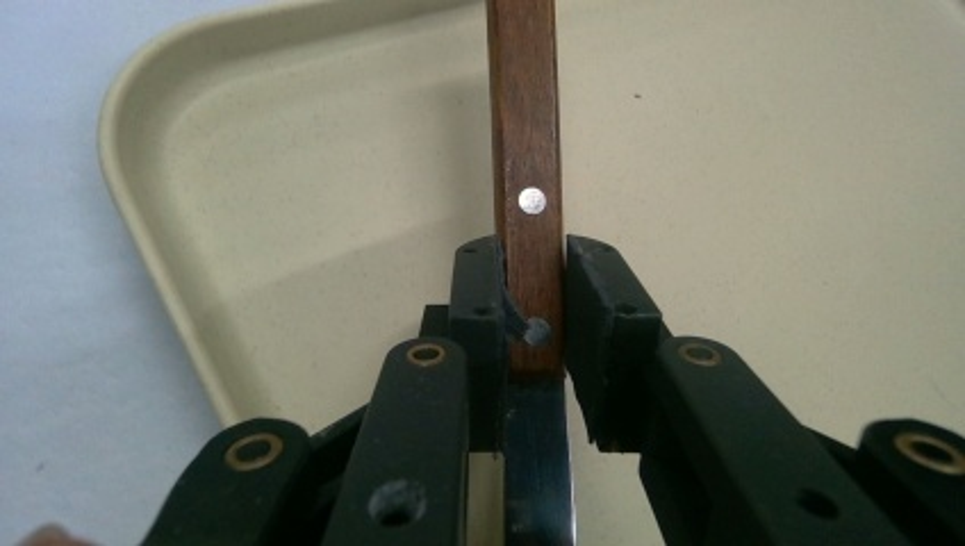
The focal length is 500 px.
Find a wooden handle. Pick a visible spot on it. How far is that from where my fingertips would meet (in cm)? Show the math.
Where the fingertips would meet: pixel (524, 306), depth ≈ 11.4 cm
Wooden handle: pixel (524, 98), depth ≈ 9.6 cm
Forward = object depth − fingertip depth = 9.6 − 11.4 = -1.8 cm
Right of the fingertips ≈ -0.1 cm
Down from the fingertips ≈ -4.1 cm
Distance = √(forward² + right² + down²) = √((-1.8)² + (-0.1)² + (-4.1)²) = 4.5 cm
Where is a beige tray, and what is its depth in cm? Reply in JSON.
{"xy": [765, 114], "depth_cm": 18.2}
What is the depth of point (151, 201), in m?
0.105
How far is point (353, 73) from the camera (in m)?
0.133
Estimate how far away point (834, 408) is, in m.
0.152
